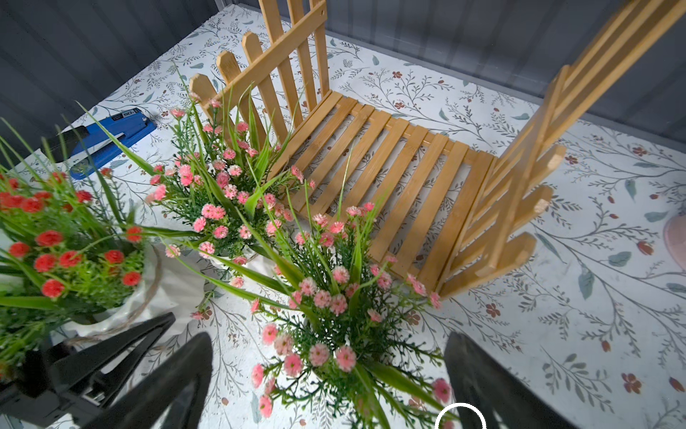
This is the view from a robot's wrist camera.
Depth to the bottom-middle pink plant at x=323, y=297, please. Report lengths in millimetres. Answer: Somewhere near 143 mm.
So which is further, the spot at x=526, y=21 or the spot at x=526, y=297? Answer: The more distant is the spot at x=526, y=21.
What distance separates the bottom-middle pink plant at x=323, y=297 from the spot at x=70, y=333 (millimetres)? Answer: Approximately 210 mm.
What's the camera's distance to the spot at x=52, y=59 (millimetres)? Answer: The depth is 436 mm.
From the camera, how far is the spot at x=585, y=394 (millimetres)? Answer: The spot at x=585, y=394 sits about 239 mm away.
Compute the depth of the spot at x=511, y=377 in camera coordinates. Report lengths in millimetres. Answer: The depth is 71 mm.
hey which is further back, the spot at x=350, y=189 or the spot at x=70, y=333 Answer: I'd go with the spot at x=350, y=189.
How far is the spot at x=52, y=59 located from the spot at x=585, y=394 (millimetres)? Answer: I'd say 897 mm.
